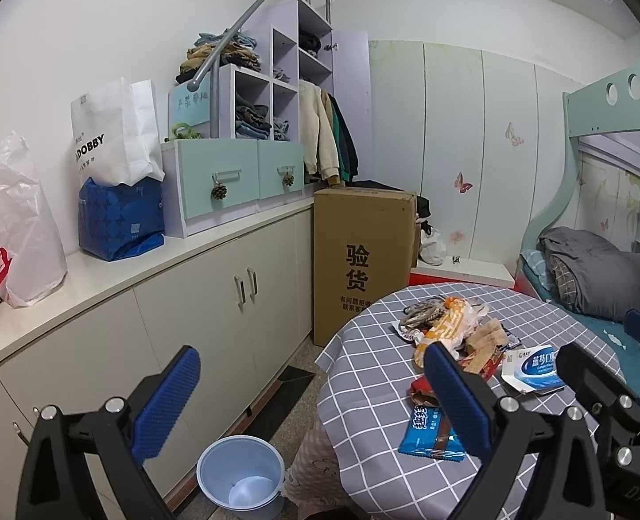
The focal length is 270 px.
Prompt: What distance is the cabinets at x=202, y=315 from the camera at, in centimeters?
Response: 70.2

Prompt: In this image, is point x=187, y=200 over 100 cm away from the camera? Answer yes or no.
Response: No.

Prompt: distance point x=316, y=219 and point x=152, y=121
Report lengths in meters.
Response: 0.821

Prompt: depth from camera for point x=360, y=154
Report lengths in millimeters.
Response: 1668

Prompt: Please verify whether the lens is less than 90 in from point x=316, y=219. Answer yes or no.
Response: Yes.

